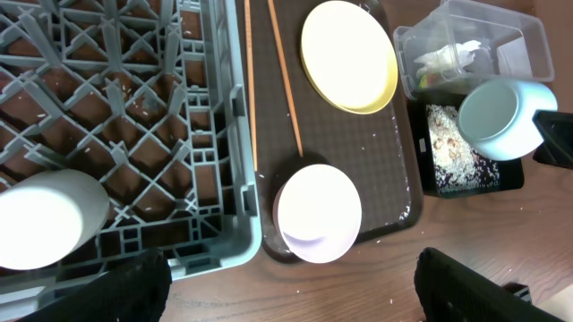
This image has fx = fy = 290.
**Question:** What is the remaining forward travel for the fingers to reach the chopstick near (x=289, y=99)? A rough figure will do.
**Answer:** 13 in more.

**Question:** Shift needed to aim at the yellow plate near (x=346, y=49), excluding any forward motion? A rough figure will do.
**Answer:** It needs 4 in to the right and 1 in up.

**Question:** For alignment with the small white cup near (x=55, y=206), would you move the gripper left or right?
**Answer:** Going by the photo, left.

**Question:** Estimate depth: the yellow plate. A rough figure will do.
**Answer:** It's about 18 in away.

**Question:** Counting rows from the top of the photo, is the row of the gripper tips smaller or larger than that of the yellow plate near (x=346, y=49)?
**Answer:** The row number is larger for the gripper tips.

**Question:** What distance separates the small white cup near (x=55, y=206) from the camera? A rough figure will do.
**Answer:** The camera is 8 in from the small white cup near (x=55, y=206).

